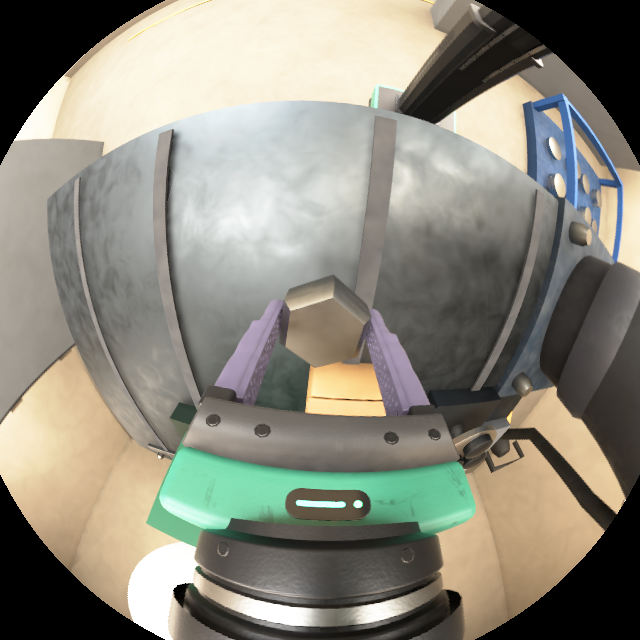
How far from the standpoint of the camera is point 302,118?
20.0 centimetres

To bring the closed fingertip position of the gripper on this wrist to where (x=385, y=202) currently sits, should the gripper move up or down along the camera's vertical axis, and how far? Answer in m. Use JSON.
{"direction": "up", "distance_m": 0.151}

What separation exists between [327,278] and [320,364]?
62 millimetres

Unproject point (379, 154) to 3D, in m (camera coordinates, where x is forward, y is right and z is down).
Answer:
(0.215, 0.078, -0.217)

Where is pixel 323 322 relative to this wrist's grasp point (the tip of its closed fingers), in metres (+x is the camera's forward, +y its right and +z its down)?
(-0.030, -0.001, 0.006)

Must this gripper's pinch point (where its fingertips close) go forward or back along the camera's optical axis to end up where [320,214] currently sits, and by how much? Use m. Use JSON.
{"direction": "forward", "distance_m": 0.098}

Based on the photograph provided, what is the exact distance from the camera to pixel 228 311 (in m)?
0.337

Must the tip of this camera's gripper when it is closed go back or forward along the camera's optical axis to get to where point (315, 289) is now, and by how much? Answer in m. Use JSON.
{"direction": "back", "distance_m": 0.032}

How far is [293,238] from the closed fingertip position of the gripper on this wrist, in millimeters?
163

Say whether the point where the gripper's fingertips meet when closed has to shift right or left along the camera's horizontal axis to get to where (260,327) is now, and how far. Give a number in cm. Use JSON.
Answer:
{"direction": "left", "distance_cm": 3.8}

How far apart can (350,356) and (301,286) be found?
0.202ft

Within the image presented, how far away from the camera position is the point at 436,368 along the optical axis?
0.382 m

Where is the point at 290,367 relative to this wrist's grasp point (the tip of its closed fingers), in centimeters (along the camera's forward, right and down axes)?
(21.8, -5.8, 9.2)

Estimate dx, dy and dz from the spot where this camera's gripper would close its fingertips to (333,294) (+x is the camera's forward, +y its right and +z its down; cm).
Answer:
(-3.7, 0.5, -1.1)

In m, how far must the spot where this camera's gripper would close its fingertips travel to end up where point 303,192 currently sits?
0.189

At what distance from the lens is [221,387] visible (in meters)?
0.074

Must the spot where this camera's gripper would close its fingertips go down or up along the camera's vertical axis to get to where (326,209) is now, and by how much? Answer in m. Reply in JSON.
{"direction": "up", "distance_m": 0.144}

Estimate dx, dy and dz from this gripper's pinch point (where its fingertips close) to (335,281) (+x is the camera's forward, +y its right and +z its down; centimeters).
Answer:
(-2.8, 0.7, -2.1)

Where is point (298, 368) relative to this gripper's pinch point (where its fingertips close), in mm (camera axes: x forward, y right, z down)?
(218, -43, 94)

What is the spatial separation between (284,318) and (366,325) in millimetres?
56
